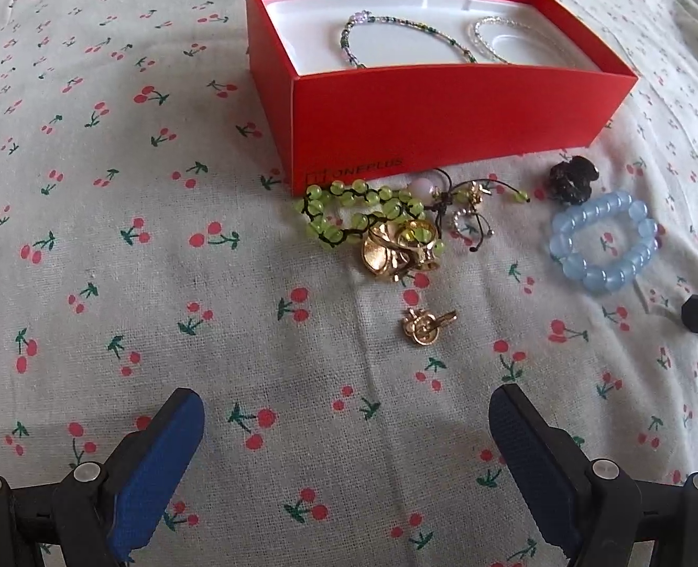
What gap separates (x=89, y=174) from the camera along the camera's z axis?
140mm

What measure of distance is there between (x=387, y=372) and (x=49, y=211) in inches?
6.25

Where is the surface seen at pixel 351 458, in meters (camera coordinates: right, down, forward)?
(0.001, 0.054, 0.111)

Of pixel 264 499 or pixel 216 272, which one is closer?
pixel 264 499

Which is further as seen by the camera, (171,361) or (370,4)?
(370,4)

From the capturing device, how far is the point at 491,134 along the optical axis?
15.3cm

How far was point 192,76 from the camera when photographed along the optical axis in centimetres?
16.6

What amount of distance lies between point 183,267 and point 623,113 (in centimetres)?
28.4

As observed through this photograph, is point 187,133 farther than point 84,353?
Yes

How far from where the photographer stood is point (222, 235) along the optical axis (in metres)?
0.140

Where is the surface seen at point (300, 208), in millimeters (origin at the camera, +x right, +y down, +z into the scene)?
(-19, -29, 148)

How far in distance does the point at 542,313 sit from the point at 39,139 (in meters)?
0.256

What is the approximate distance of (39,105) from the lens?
15.2 centimetres

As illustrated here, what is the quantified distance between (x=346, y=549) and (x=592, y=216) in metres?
0.182

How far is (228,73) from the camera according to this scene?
170 millimetres

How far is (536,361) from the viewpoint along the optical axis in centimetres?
13.1

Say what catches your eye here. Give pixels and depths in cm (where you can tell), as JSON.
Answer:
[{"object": "green bead bracelet", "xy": [349, 213]}, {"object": "red box", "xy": [453, 120], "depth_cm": 13.7}, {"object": "light blue bead bracelet", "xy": [603, 239]}, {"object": "green beaded bracelet", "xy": [400, 38]}, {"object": "small gold charm", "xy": [424, 325], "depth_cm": 13.4}, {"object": "clear beaded bracelet", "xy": [499, 38]}]

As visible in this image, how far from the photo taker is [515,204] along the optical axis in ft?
0.540
